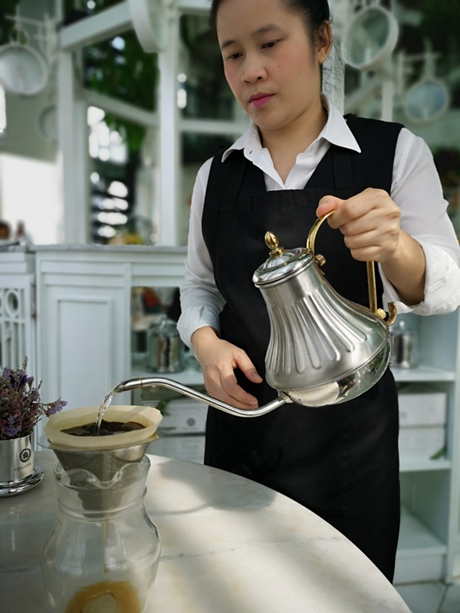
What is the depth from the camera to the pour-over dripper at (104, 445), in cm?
43.5
